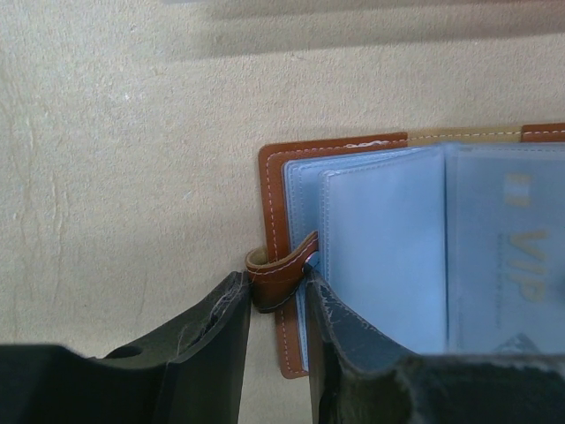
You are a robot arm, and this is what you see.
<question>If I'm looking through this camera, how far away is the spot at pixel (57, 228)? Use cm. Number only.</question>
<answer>14.4</answer>
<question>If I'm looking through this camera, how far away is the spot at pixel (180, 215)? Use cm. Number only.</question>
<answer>14.7</answer>
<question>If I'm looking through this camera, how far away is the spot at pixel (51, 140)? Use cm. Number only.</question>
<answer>13.5</answer>
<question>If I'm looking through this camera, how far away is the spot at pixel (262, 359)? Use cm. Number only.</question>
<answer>16.9</answer>
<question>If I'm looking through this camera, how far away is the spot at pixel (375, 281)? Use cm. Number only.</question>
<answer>14.3</answer>
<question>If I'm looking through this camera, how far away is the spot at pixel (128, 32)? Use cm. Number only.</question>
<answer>12.8</answer>
